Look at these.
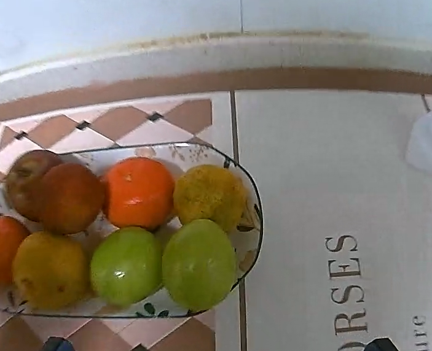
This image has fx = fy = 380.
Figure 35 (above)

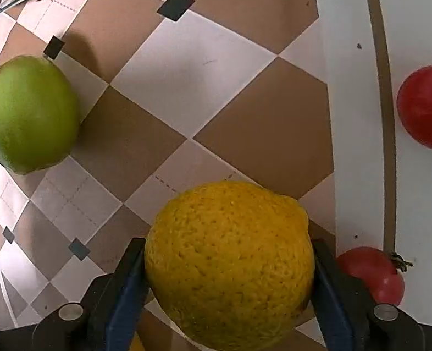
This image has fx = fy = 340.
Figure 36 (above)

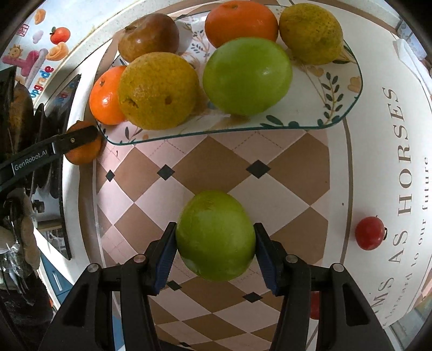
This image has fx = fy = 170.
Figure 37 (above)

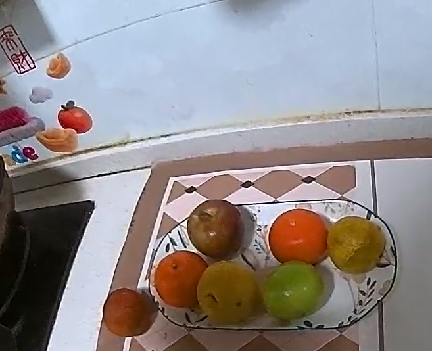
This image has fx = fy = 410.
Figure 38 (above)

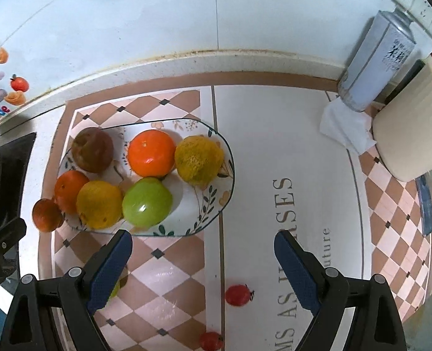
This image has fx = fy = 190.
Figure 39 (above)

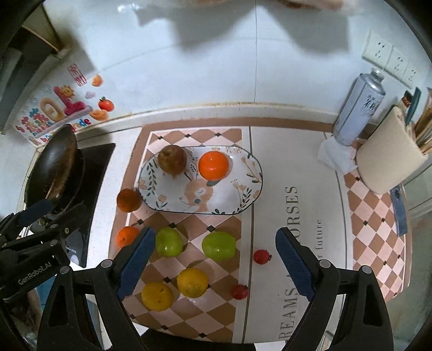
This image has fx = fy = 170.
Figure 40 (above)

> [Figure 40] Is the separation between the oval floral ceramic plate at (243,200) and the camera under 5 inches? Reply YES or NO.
NO
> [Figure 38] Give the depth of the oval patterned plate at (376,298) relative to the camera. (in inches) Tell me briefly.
The camera is 14.0 inches from the oval patterned plate at (376,298).
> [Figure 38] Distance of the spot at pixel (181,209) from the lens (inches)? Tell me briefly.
That's 22.2 inches.
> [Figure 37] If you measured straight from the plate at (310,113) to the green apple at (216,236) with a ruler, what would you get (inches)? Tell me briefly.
Around 4.2 inches.
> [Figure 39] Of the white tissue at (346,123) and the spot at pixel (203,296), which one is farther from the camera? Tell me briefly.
The farther one is the white tissue at (346,123).
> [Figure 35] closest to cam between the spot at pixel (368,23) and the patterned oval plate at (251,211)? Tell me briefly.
It's the patterned oval plate at (251,211).
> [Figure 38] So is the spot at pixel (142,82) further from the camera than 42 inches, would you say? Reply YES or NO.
NO
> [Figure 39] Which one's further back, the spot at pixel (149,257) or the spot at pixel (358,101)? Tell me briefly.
Looks like the spot at pixel (358,101).
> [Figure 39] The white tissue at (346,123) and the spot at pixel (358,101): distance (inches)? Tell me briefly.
About 2.6 inches, straight-line.
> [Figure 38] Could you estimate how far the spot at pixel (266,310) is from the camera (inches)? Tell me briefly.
I'd say 15.6 inches.
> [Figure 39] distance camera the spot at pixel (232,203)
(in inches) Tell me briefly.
Its depth is about 9.9 inches.
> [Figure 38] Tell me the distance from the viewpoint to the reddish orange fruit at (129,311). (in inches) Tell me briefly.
Roughly 16.9 inches.
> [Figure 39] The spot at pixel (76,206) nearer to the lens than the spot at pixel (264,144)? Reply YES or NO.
YES
